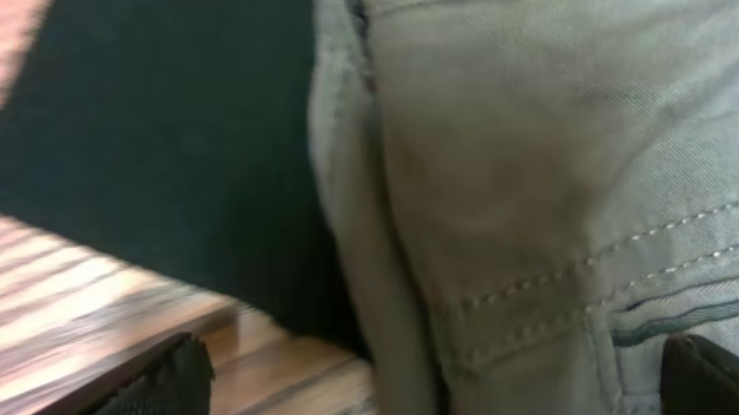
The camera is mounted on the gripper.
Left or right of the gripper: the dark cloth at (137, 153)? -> Pretty sure it's left.
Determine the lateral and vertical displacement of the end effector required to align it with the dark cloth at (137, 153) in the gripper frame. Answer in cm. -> Shift 5.8 cm left and 3.0 cm up.
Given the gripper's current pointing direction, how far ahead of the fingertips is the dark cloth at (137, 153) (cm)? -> 2.4 cm in the pointing direction.
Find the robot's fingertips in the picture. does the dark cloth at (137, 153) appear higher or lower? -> The dark cloth at (137, 153) is higher in the picture.
